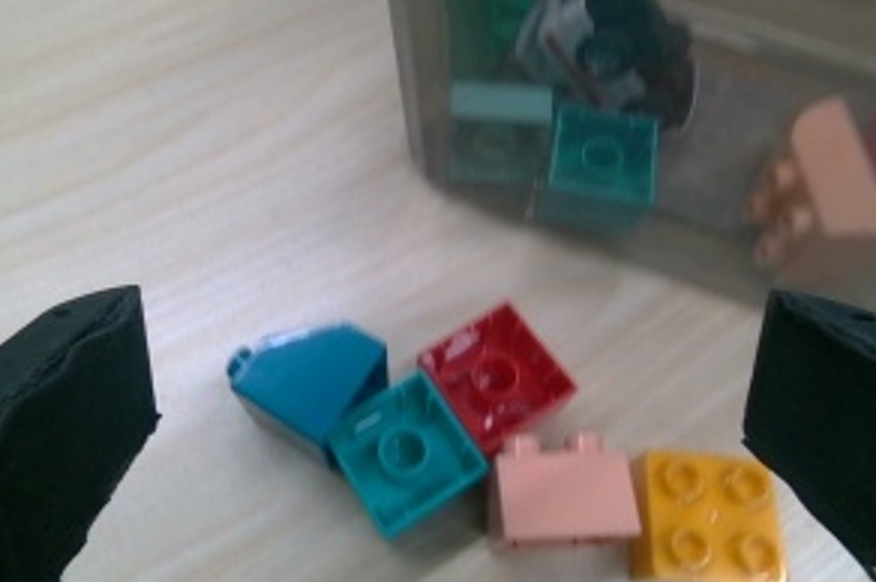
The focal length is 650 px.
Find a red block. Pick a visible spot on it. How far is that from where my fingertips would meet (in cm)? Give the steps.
Where the fingertips would meet: at (445, 325), depth ≈ 11.4 cm
Red block: at (493, 370), depth ≈ 18.2 cm
Forward = object depth - fingertip depth = 18.2 - 11.4 = 6.8 cm
Right of the fingertips ≈ 1.9 cm
Down from the fingertips ≈ 1.7 cm
Total distance = sqrt(forward^2 + right^2 + down^2) = sqrt(6.8^2 + 1.9^2 + 1.7^2) = 7.3 cm
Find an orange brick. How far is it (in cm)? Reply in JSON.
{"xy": [709, 544], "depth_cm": 15.6}
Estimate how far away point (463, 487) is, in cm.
16.3
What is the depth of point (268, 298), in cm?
21.5
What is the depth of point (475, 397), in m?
0.18
